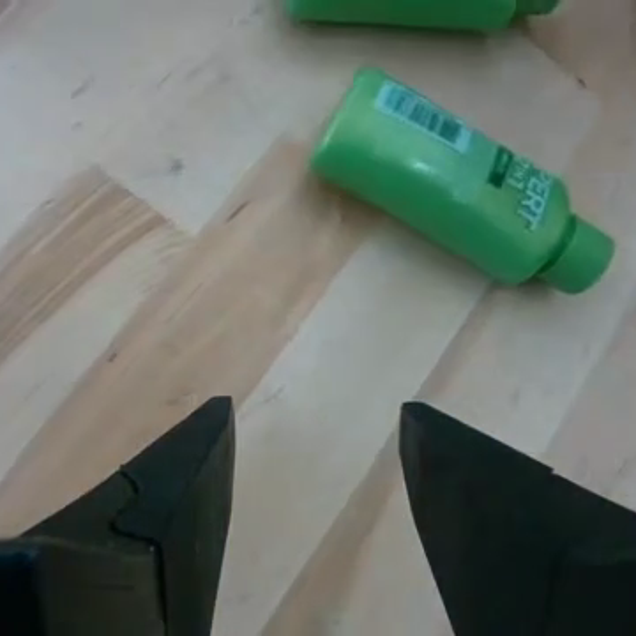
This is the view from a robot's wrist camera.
Query: Longest visible extent of the green bottle located at (400, 152)? (in mm)
Result: 98
Query: Looking at the picture, what's the actual width of the green bottle located at (400, 152)? (in mm)
Result: 35
